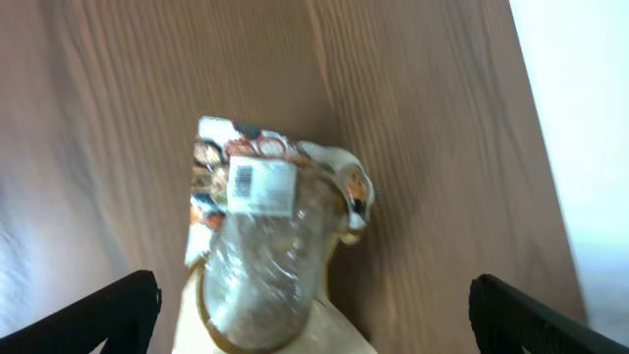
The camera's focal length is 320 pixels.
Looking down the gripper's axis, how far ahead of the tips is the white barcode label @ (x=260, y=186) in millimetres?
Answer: 137
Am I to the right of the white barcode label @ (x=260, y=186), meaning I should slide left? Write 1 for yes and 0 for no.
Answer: 1
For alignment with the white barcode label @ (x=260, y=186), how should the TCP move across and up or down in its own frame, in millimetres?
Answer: 40 to the left and 37 down
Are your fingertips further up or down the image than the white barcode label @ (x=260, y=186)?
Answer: down
